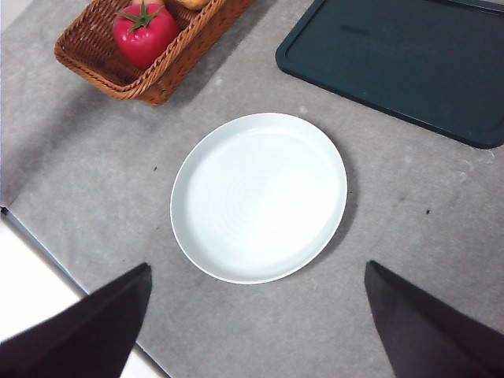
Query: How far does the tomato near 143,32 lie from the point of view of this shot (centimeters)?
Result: Roughly 44.7 centimeters
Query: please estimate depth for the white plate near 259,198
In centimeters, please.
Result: Roughly 37.1 centimeters
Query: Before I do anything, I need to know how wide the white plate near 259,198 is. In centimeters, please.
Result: Roughly 18.5 centimeters
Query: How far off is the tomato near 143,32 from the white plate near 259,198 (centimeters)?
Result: Roughly 26.3 centimeters
